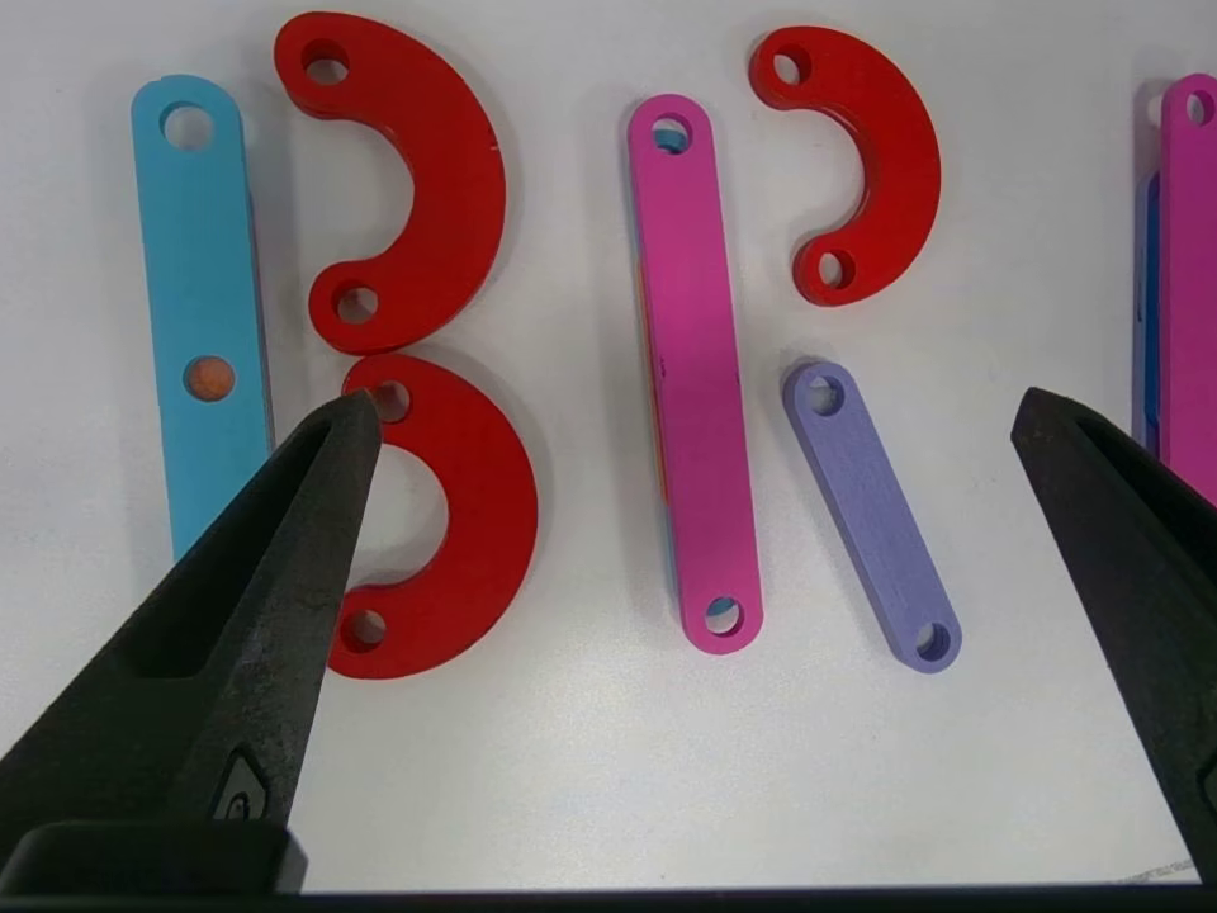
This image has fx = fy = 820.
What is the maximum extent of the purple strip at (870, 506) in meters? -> I'd guess 0.089 m.
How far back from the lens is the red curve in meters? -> Somewhere near 0.207 m.
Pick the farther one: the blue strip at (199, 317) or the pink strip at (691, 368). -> The pink strip is further away.
